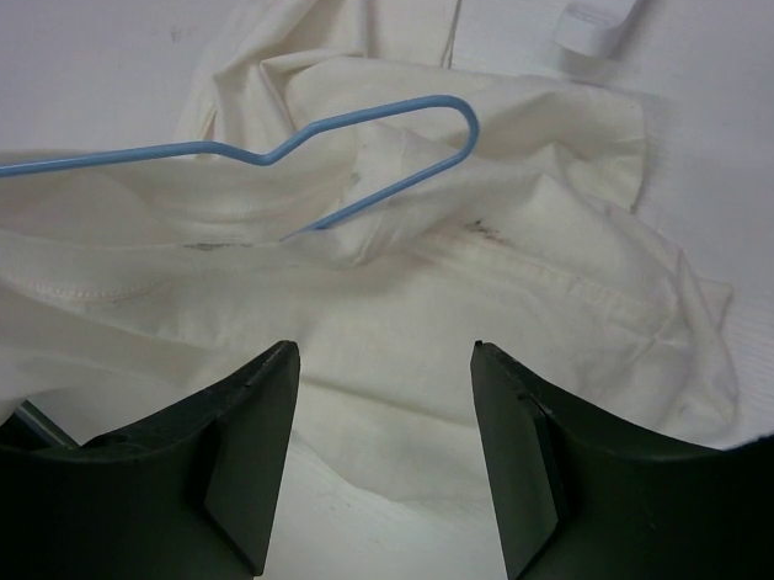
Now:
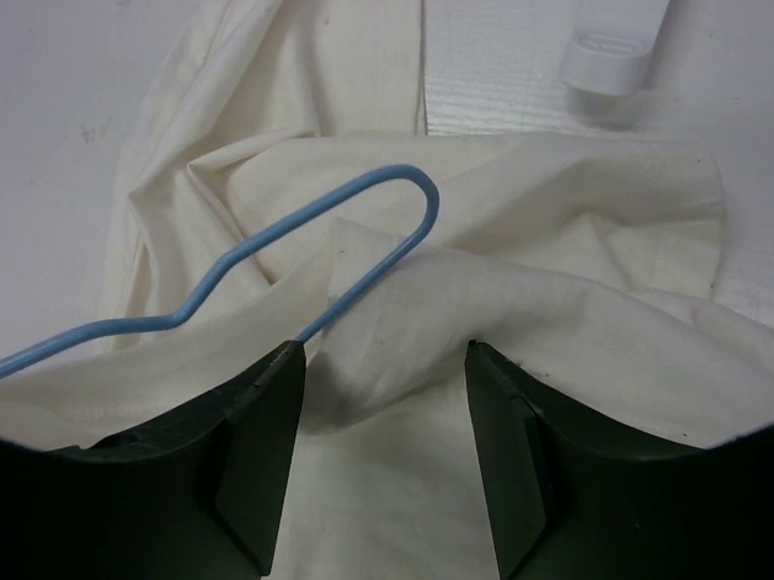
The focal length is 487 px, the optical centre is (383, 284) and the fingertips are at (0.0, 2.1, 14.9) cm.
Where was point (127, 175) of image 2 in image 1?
[211, 63]
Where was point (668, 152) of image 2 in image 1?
[613, 98]
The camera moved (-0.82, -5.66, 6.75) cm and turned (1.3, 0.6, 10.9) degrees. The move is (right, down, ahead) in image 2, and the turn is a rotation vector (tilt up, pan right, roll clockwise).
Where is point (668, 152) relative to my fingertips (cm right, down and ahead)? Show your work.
In image 1: (613, 98)
Lens distortion: small
Without the rotation = (613, 98) rotated by (-1.3, -0.6, -10.9) degrees = (567, 72)
Disparity in x = 567 - 668 = -101 px
Pixels from centre = 567 - 383 = 184 px
Depth = (focal length * move right - pixels from centre * move ahead) / disparity = (487 * (-0.82) - 184 * 6.75) / (-101) = (-399.34 - 1242) / (-101) = -1641.34 / (-101) = 16.3 cm
Right of the camera: about 9.7 cm
Down from the camera: about -4.5 cm
From the fingertips = (right, down, depth) - fingertips = (9.7, -4.5, 16.3) - (0.0, 2.1, 14.9) = (9.7, -6.6, 1.4) cm
Would closing now pinch that exact spot? no
